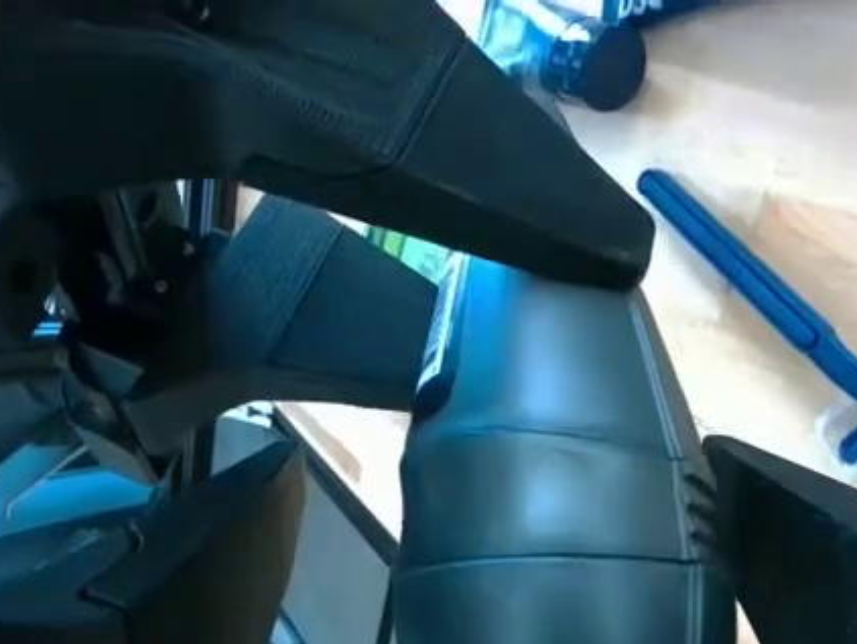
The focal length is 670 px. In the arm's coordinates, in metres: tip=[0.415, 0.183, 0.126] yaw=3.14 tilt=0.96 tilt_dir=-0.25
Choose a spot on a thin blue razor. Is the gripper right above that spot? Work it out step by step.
Thin blue razor: at (805, 305)
Going straight down, the gripper lands at: (850, 394)
Gap right in the image ≈ -0.015 m
Gap up in the image ≈ 0.023 m
Image right, in the arm's axes = (cos(yaw), sin(yaw)) = (cos(3.14), sin(3.14)) = (-1.000, 0.002)
Image up, in the arm's axes = (-sin(yaw), cos(yaw)) = (-0.002, -1.000)
Move = gap right * image right + gap up * image up = -0.015 * (-1.000, 0.002) + 0.023 * (-0.002, -1.000) = (0.015, -0.023) m
New position = tip + move = (0.415, 0.183) + (0.015, -0.023) = (0.430, 0.160) m
Length of the move = sqrt(0.015^2 + (-0.023)^2) = 0.027 m
Lined up (within 0.02 m)? 0.027 >= 0.02, so no
